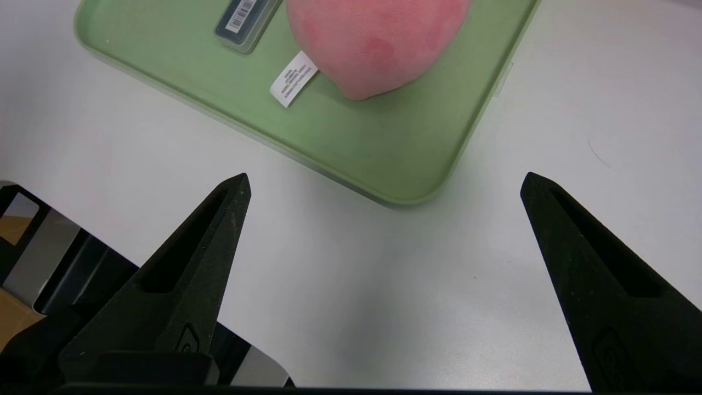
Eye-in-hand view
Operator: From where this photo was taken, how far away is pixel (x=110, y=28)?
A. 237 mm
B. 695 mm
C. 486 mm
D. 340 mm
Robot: D
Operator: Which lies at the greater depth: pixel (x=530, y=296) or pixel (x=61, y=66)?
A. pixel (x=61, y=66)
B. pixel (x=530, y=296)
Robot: A
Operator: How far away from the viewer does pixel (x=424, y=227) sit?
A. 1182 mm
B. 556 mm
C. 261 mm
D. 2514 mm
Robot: C
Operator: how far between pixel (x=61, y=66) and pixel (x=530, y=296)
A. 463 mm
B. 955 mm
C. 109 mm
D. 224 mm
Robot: A
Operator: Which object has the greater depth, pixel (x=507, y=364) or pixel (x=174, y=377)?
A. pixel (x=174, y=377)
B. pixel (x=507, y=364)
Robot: B
